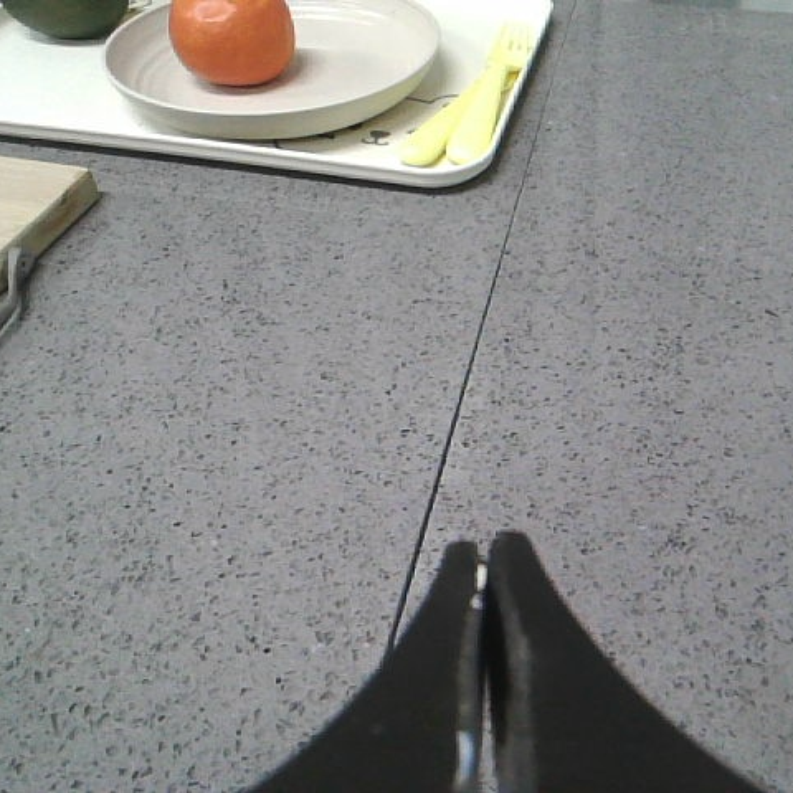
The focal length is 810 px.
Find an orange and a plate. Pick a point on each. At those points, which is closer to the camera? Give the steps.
Orange: pixel (235, 42), depth ≈ 46.4 cm
Plate: pixel (364, 50), depth ≈ 55.4 cm
Compare the depths: 46.4 < 55.4
Answer: orange
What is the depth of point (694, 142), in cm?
46.8
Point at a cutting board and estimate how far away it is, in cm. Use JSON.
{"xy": [15, 202], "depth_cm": 39.2}
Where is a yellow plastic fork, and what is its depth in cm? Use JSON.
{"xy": [511, 50], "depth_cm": 53.0}
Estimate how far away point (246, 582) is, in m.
0.265
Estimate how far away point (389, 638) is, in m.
0.252
